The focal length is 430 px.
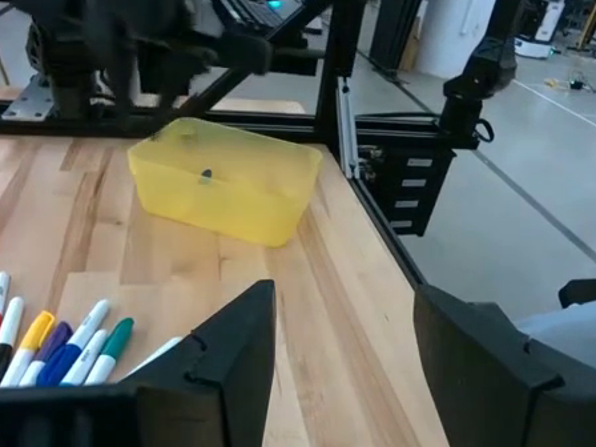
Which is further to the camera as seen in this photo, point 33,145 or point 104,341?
point 33,145

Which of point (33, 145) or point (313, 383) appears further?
point (33, 145)

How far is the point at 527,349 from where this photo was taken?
0.071 m

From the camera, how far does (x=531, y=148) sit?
3.383 m

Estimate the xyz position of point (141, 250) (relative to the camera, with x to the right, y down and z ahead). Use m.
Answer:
(-0.152, 0.027, 0.425)

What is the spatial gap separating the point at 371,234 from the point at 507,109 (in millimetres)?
4277

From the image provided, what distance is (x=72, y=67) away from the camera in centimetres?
55.8

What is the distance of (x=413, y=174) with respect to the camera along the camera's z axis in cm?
75.9

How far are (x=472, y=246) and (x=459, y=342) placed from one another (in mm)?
2232

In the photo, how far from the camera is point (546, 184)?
2.875 metres

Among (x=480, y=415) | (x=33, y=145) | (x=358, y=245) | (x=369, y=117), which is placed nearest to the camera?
(x=480, y=415)

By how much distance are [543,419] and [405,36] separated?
4005 millimetres

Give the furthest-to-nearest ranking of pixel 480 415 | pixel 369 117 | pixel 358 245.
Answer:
pixel 369 117 > pixel 358 245 > pixel 480 415

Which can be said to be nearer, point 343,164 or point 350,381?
point 350,381

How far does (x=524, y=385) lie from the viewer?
0.060 m

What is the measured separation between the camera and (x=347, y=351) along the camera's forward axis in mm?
353

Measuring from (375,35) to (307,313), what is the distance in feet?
12.485

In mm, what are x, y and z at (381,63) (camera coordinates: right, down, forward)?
(740, -1420, 3798)

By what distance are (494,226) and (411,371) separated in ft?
7.276

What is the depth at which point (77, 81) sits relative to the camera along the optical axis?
57.4 centimetres

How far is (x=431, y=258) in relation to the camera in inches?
79.53

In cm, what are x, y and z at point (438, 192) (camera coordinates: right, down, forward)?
(25.9, -5.8, 78.7)

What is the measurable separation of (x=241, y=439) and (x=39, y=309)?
34.3 centimetres
